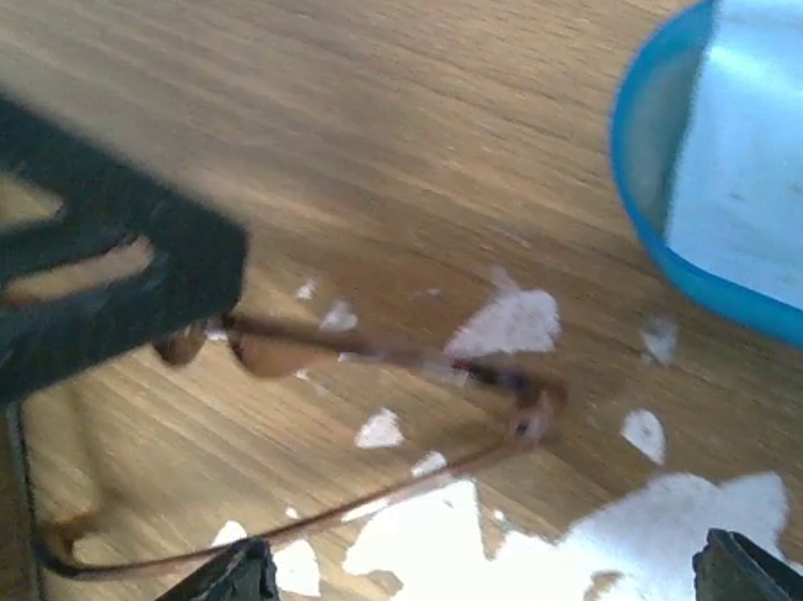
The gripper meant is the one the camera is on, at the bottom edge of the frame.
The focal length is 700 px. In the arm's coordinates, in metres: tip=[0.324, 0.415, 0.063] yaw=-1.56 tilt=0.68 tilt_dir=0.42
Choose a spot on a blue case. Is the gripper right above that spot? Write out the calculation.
Blue case: pixel (655, 117)
Going straight down, the gripper lands at: (562, 532)
Error right in the picture ≈ 0.023 m
Error up in the picture ≈ 0.076 m
Picture right, in the arm's axes = (cos(yaw), sin(yaw)) = (cos(-1.56), sin(-1.56)) = (0.011, -1.000)
Picture up, in the arm's axes = (-sin(yaw), cos(yaw)) = (1.000, 0.011)
Move = error right * picture right + error up * picture up = 0.023 * (0.011, -1.000) + 0.076 * (1.000, 0.011) = (0.076, -0.022) m
Goal = tip + move = (0.324, 0.415) + (0.076, -0.022) = (0.400, 0.393) m
Length of the move = sqrt(0.076^2 + (-0.022)^2) = 0.079 m
Lined up (within 0.02 m)? 0.079 >= 0.02, so no
